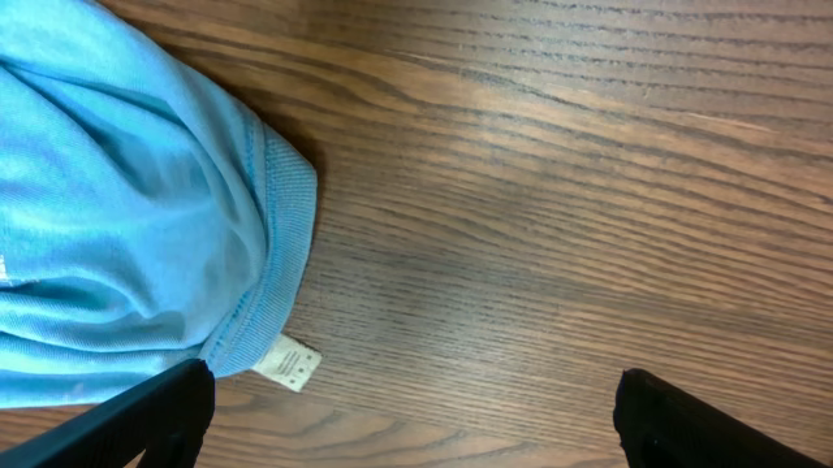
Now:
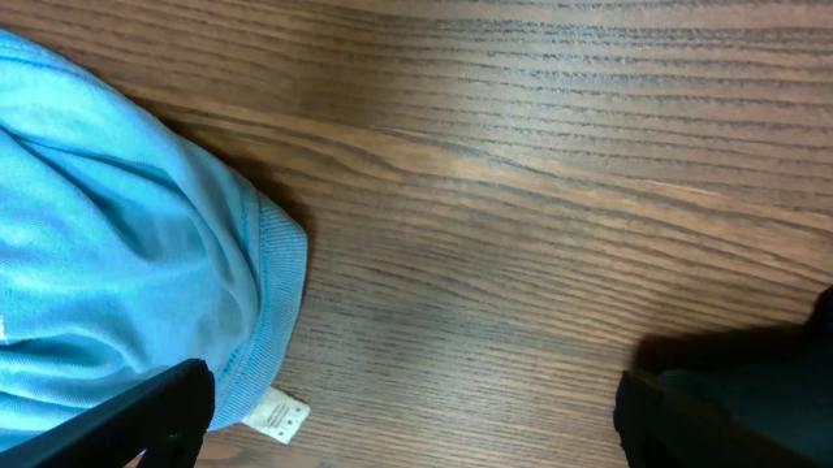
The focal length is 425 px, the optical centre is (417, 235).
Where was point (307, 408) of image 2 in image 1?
[319, 356]
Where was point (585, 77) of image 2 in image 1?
out of view
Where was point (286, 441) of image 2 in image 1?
[298, 389]
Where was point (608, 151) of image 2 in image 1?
[646, 79]
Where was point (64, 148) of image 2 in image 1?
[54, 76]
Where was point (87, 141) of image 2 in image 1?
[78, 66]
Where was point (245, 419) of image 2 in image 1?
[255, 366]
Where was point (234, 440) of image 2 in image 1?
[245, 387]
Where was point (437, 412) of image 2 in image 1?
[452, 362]
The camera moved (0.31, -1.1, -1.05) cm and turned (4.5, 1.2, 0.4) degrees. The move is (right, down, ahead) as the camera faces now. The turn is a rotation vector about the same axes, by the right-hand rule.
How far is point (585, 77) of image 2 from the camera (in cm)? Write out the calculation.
Match in image 1: out of view, so can't triangulate
Depth ≈ 15.5 cm
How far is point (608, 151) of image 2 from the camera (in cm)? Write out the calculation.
Match in image 1: (646, 79)
Lens distortion: small
With the camera's turn undone = (646, 79) rotated by (-4.5, -1.2, -0.4) degrees = (628, 116)
Disparity in y = 116 - 151 = -35 px
Pixels from centre = 116 - 235 = -119 px
Depth = (focal length × move down - pixels from centre × move ahead) / disparity = (425 × (-1.1) - (-119) × (-1.05)) / (-35) = (-467.5 - 124.95) / (-35) = -592.45 / (-35) = 16.9 cm
